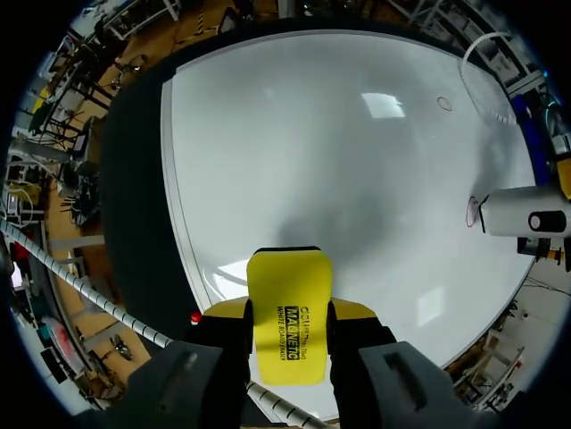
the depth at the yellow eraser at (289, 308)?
9.1 cm.
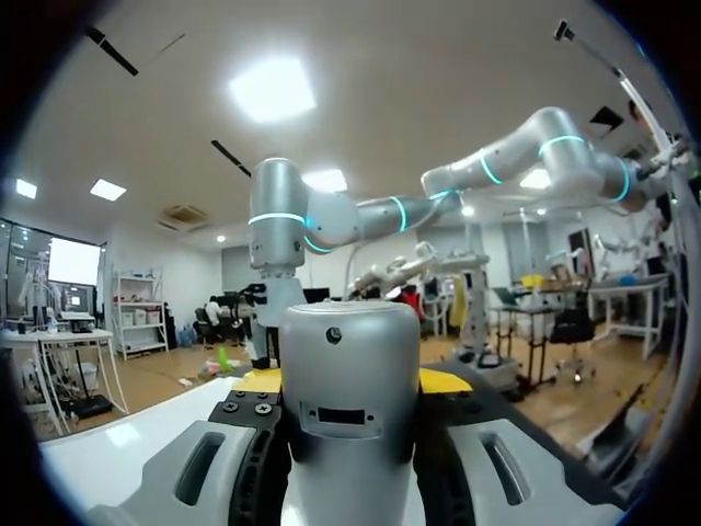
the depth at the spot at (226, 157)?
218.0 cm.
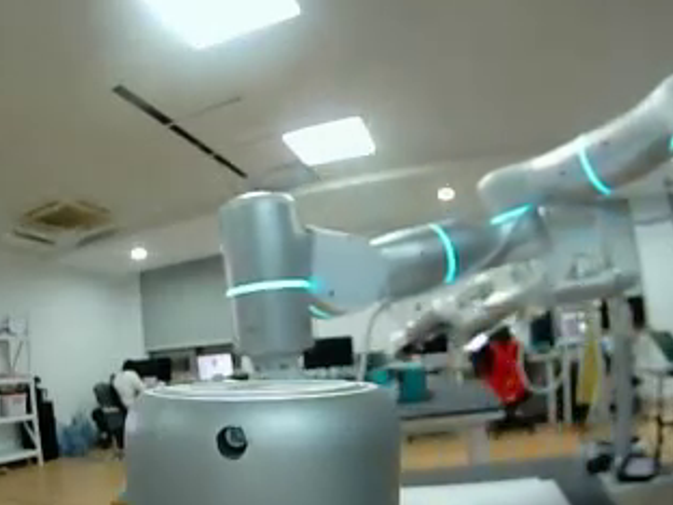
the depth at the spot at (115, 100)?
250.8 cm.
